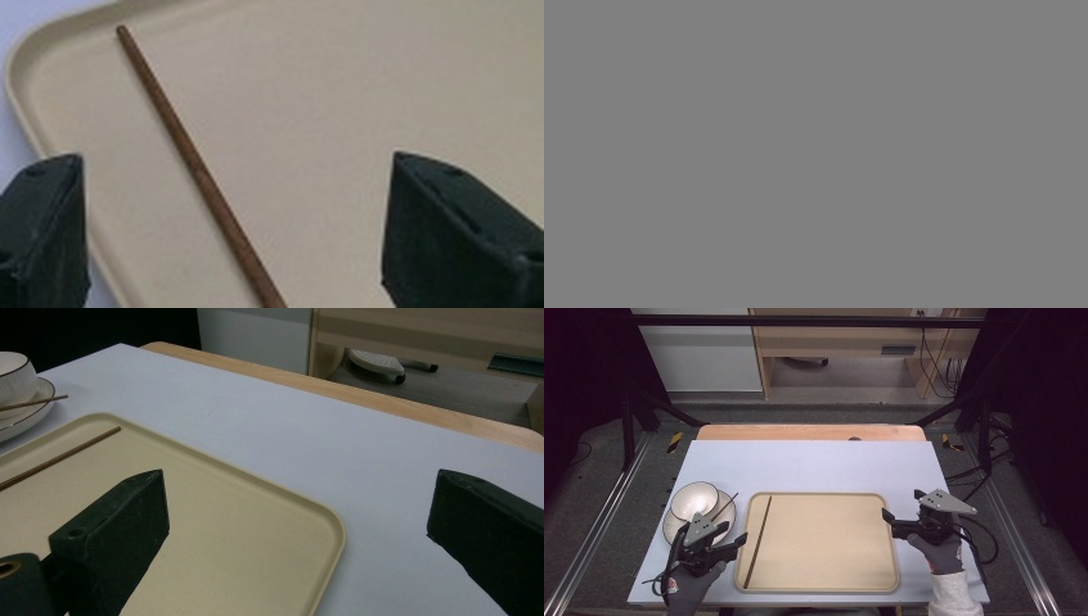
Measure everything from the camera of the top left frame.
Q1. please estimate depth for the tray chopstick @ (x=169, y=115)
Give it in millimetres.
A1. 236 millimetres.

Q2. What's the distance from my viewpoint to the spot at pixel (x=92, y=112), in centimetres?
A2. Estimated at 23.4 centimetres.

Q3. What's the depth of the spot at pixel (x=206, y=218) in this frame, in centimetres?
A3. The camera is 21.3 centimetres from the spot at pixel (x=206, y=218).

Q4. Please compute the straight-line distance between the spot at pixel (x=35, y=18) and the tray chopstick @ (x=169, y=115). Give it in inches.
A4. roughly 3.4 inches

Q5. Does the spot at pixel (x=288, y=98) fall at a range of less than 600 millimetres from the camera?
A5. yes

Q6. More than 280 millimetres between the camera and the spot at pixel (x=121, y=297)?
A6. no

